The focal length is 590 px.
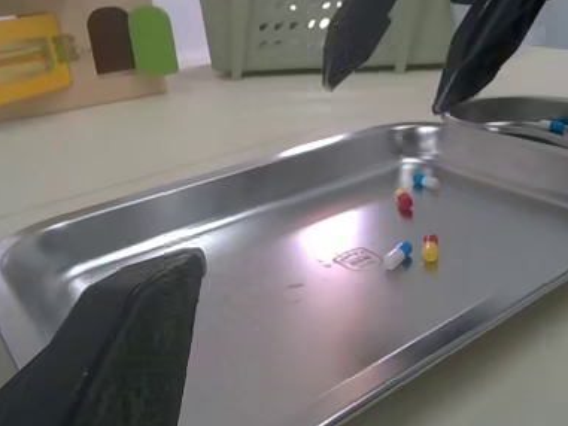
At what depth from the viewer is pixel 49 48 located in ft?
2.015

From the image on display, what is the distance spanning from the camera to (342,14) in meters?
0.304

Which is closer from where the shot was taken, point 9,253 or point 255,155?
point 9,253

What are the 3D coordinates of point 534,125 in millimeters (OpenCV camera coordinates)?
(205, -71, 454)

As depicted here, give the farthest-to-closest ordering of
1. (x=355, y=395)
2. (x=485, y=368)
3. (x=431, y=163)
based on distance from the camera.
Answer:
1. (x=431, y=163)
2. (x=485, y=368)
3. (x=355, y=395)

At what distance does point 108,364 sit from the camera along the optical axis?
6.7 centimetres

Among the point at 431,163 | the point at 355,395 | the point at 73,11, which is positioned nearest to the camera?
the point at 355,395

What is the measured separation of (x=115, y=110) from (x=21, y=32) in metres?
0.110

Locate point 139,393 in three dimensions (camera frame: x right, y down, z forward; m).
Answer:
(-0.017, 0.022, 0.075)

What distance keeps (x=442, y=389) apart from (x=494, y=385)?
18 millimetres

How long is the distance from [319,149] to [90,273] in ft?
0.537

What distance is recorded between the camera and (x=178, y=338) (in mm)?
91

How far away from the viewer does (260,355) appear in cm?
22.6

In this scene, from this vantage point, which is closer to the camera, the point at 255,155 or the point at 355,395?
the point at 355,395

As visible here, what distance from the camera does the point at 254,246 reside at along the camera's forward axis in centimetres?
31.5

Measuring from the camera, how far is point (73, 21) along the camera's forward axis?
630mm

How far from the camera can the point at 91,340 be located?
0.070m

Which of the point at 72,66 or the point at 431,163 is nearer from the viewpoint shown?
the point at 431,163

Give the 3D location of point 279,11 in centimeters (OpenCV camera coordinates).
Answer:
(-0.2, -24.1, 70.5)

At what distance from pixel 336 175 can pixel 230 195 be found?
7.8 centimetres

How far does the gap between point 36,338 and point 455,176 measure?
26.4cm

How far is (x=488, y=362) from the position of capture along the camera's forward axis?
201mm
